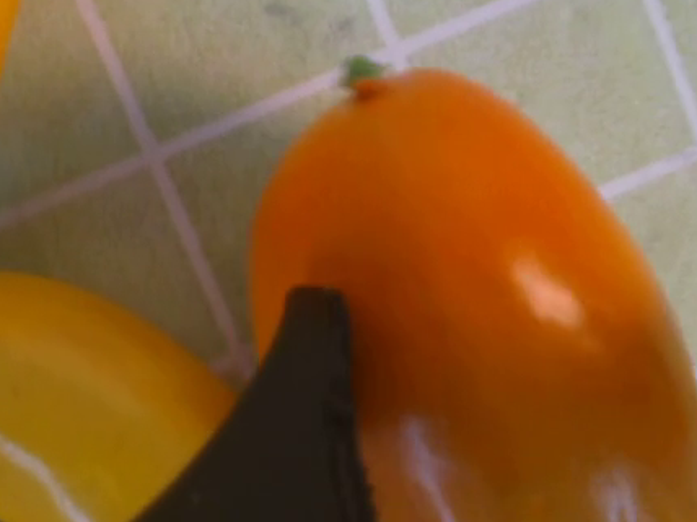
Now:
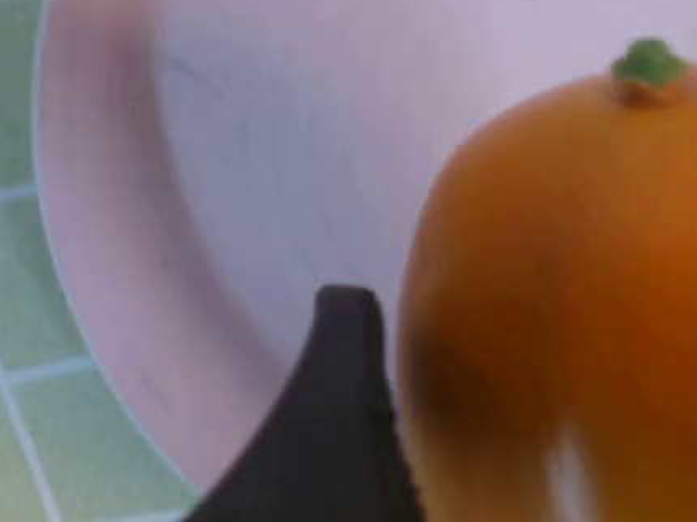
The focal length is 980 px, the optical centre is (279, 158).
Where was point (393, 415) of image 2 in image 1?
on the gripper
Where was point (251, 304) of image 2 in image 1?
out of view
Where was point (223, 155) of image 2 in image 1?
out of view
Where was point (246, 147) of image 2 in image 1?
out of view
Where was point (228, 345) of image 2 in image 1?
out of view
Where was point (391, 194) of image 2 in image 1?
out of view
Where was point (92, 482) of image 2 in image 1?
out of view
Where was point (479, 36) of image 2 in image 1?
out of view
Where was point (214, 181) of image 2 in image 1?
out of view
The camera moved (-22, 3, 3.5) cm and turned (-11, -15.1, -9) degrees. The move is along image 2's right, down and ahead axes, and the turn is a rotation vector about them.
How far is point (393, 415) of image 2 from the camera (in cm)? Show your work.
Same point in image 1: it moves with the camera, so can't triangulate
Estimated depth ≈ 8.4 cm
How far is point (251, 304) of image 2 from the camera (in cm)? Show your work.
Same point in image 1: out of view, so can't triangulate
Estimated depth ≈ 21.1 cm
